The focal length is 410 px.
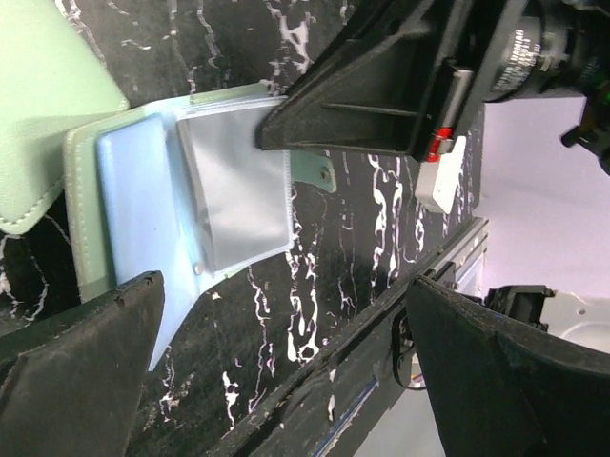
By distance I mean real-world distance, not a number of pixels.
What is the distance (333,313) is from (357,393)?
0.121 meters

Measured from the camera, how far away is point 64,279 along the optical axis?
0.167 metres

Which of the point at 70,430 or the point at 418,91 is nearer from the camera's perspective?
the point at 70,430

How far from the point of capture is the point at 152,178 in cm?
16.9

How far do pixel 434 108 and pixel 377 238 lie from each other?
21.7 cm

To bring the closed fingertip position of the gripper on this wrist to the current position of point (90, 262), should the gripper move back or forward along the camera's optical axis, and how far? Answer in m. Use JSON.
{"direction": "back", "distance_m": 0.018}

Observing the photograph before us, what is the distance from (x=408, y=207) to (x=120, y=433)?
394 mm

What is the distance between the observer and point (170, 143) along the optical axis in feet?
0.616

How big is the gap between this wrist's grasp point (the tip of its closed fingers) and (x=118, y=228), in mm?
60

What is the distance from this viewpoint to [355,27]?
204 millimetres

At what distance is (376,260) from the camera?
0.412 metres

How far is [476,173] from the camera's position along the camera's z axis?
26.54 inches

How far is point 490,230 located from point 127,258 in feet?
2.403

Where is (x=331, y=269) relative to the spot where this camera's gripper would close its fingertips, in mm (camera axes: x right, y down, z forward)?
(29, 15, 193)

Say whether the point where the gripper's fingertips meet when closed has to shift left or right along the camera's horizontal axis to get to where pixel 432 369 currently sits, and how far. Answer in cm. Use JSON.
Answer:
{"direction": "right", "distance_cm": 4.5}

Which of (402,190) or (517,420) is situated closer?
(517,420)

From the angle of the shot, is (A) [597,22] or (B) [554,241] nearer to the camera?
(A) [597,22]

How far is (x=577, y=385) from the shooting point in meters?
0.062

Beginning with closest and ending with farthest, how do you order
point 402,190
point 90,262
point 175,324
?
point 90,262 → point 175,324 → point 402,190

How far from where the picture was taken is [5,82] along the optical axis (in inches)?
4.58

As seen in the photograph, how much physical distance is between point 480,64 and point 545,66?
0.160 feet

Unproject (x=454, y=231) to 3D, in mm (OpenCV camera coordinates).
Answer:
(220, 5, 616)

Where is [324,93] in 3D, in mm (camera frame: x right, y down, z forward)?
(9, -65, 198)

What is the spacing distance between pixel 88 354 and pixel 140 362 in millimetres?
35

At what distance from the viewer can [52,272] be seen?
0.533 ft

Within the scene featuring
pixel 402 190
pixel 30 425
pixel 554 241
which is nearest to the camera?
pixel 30 425

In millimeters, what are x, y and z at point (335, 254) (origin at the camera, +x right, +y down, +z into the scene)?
(25, 22, 344)
